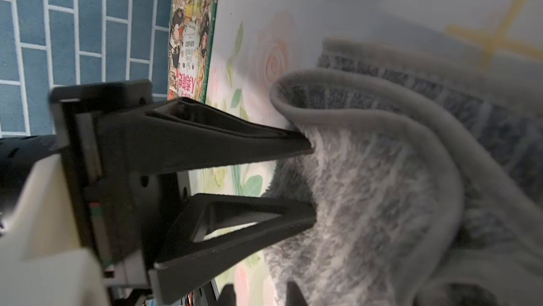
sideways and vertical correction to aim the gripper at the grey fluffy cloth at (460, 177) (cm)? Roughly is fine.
Right by 6 cm, up by 4 cm.
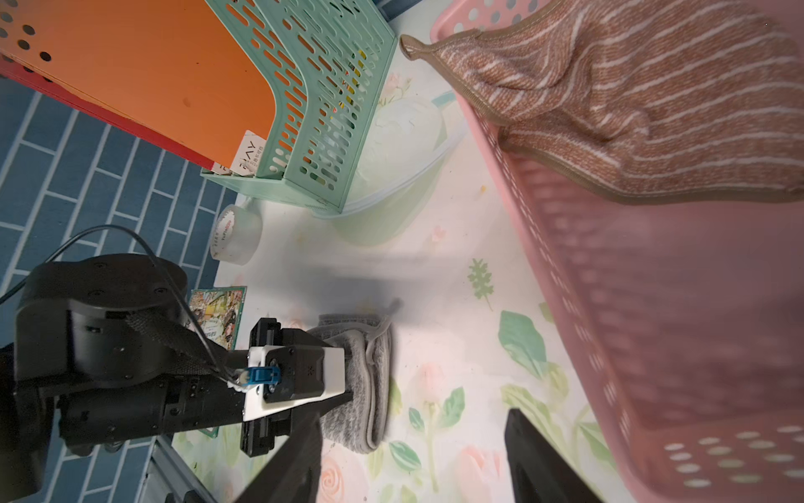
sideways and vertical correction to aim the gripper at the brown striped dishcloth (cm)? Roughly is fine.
Right by 17 cm, up by 10 cm.
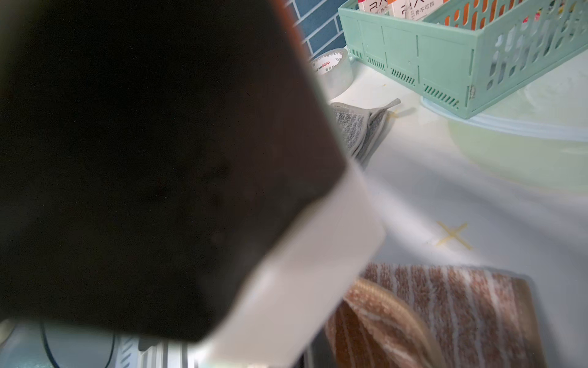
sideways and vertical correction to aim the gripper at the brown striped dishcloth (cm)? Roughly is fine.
Right by 12 cm, down by 5 cm.
